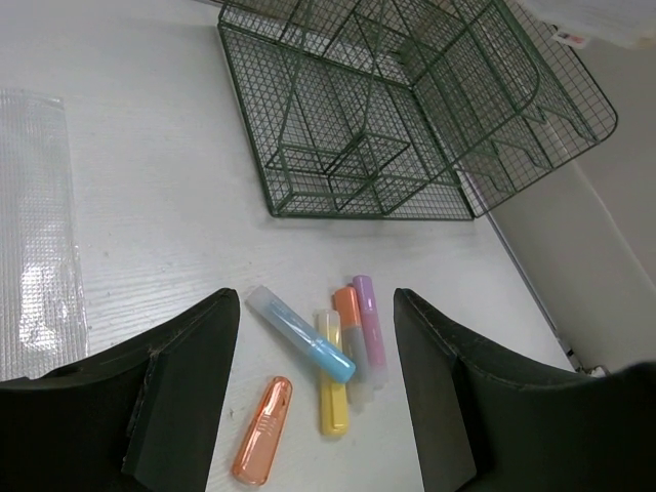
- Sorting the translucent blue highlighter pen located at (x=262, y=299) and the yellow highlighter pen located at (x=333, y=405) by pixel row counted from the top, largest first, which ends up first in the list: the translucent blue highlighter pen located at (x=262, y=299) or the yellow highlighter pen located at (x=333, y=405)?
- the yellow highlighter pen
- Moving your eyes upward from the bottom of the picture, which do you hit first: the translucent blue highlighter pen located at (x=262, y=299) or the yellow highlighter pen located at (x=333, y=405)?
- the yellow highlighter pen
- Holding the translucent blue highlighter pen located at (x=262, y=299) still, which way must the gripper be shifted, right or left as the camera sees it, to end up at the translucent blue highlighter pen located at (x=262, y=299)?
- left
